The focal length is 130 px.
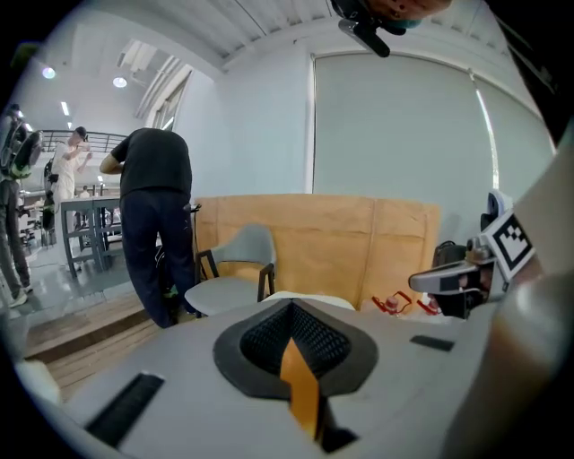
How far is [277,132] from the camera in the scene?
883 millimetres

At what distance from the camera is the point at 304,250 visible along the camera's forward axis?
85.4 cm

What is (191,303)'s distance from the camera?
532mm

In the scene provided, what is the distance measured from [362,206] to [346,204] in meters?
0.091

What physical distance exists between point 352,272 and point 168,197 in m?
1.127

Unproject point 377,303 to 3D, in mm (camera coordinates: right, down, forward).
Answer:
(422, 353, 531)

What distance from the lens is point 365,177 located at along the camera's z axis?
0.847 metres

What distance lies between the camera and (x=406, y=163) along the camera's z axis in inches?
28.17

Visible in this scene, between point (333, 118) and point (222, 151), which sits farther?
point (222, 151)

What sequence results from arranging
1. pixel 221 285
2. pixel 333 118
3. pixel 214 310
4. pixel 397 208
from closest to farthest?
1. pixel 214 310
2. pixel 397 208
3. pixel 221 285
4. pixel 333 118

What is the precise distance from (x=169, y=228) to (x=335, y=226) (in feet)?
3.113

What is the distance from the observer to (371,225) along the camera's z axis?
690mm

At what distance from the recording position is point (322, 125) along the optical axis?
903mm

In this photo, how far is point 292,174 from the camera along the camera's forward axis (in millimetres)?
880

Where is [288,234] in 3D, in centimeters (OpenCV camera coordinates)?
(-0.1, 3.1, 88.4)

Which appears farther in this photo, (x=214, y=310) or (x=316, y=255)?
(x=316, y=255)

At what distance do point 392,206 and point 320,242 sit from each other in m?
0.464

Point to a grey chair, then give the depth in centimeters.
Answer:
(238, 269), 107.7 centimeters
